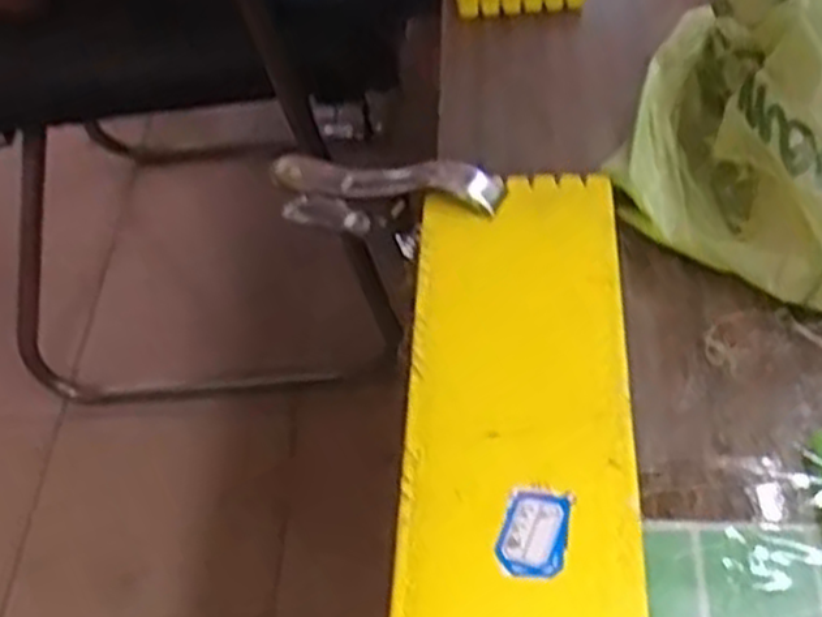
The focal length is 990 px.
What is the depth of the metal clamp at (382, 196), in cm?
45.6
